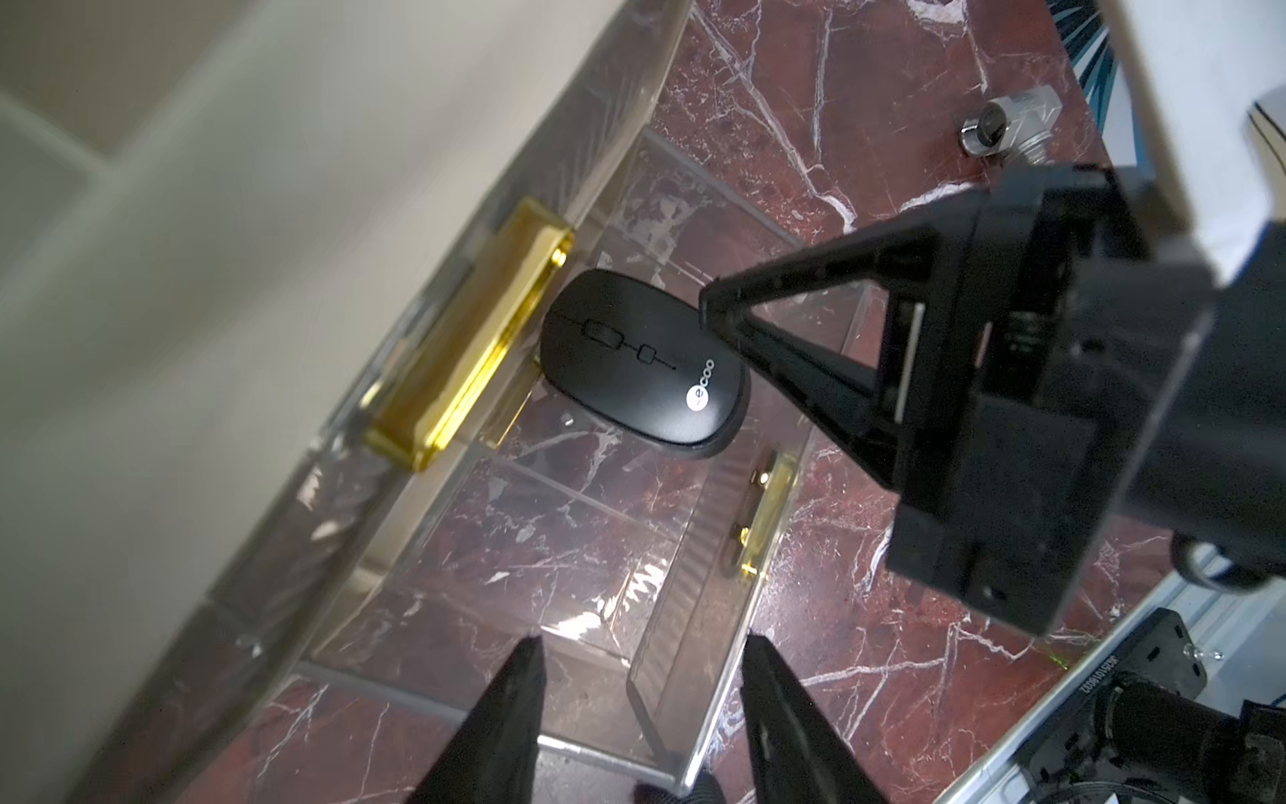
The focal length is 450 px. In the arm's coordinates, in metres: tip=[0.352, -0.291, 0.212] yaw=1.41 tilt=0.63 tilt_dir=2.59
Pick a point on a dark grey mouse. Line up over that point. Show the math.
Dark grey mouse: pixel (631, 358)
Spot straight below the gripper: (558, 521)
Offset right in the image ≈ 0.018 m
Offset up in the image ≈ 0.076 m
Image right, in the arm's axes = (cos(yaw), sin(yaw)) = (cos(1.41), sin(1.41)) = (0.160, 0.987)
Image up, in the arm's axes = (-sin(yaw), cos(yaw)) = (-0.987, 0.160)
Move = offset right × image right + offset up × image up = 0.018 × (0.160, 0.987) + 0.076 × (-0.987, 0.160) = (-0.072, 0.030) m
New position = tip + move = (0.352, -0.291) + (-0.072, 0.030) = (0.280, -0.261) m
Length of the move = √((-0.072)² + 0.030²) = 0.078 m
Lined up already (within 0.02 m)? 0.078 ≥ 0.02, so no
